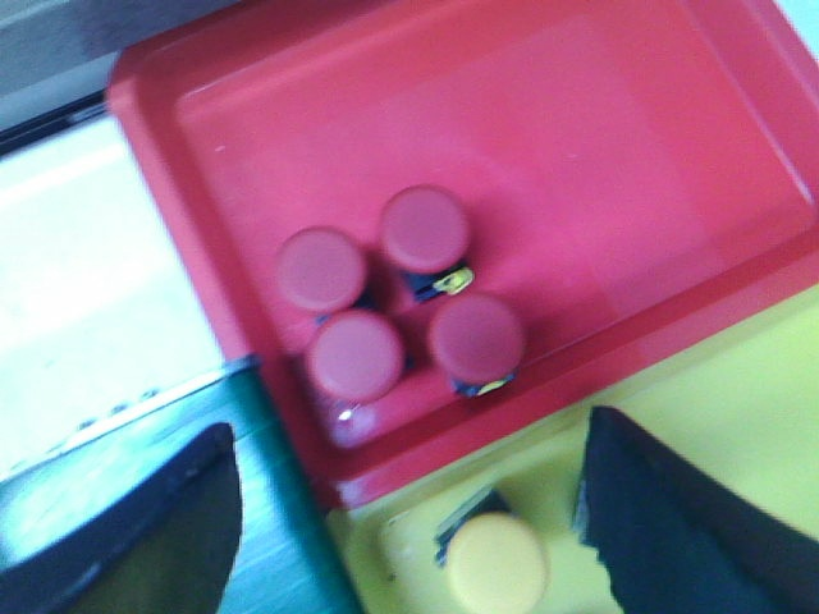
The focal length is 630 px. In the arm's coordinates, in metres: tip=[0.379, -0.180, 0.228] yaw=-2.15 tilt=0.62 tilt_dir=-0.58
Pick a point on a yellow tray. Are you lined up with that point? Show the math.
Yellow tray: at (718, 398)
Going straight down, the gripper lands at: (420, 462)
Gap right in the image ≈ 0.150 m
Gap up in the image ≈ 0.029 m
Image right, in the arm's axes = (cos(yaw), sin(yaw)) = (cos(-2.15), sin(-2.15)) = (-0.547, -0.837)
Image up, in the arm's axes = (-sin(yaw), cos(yaw)) = (0.837, -0.547)
Move = gap right * image right + gap up * image up = 0.150 * (-0.547, -0.837) + 0.029 * (0.837, -0.547) = (-0.058, -0.141) m
Goal = tip + move = (0.379, -0.180) + (-0.058, -0.141) = (0.321, -0.321) m
Distance to move = sqrt((-0.058)^2 + (-0.141)^2) = 0.152 m
Lined up (within 0.02 m)? 0.152 >= 0.02, so no
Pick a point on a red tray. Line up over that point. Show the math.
Red tray: at (613, 165)
Going straight down, the gripper lands at: (420, 462)
Gap right in the image ≈ 0.108 m
Gap up in the image ≈ 0.152 m
Image right, in the arm's axes = (cos(yaw), sin(yaw)) = (cos(-2.15), sin(-2.15)) = (-0.547, -0.837)
Image up, in the arm's axes = (-sin(yaw), cos(yaw)) = (0.837, -0.547)
Move = gap right * image right + gap up * image up = 0.108 * (-0.547, -0.837) + 0.152 * (0.837, -0.547) = (0.068, -0.174) m
Goal = tip + move = (0.379, -0.180) + (0.068, -0.174) = (0.447, -0.354) m
Distance to move = sqrt(0.068^2 + (-0.174)^2) = 0.187 m
Lined up to begin with (within 0.02 m)? 0.187 >= 0.02, so no
